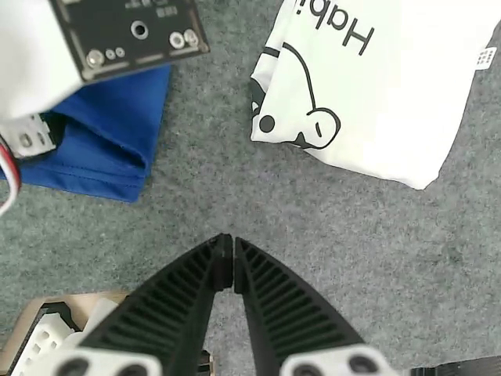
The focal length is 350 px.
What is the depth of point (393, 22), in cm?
23.2
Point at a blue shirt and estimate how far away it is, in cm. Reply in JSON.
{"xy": [109, 148], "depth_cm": 21.7}
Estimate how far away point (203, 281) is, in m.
0.104
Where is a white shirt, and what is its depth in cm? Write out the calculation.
Location: (391, 86)
Edge pixels: (269, 36), (467, 99)
Span in pixels = sqrt((467 - 269)**2 + (99 - 36)**2) = 208 px
True span ~ 14.2 cm
Distance = focal length * true span / span in pixels = 350 * 14.2 / 208 = 23.9 cm
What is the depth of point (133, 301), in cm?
9.0
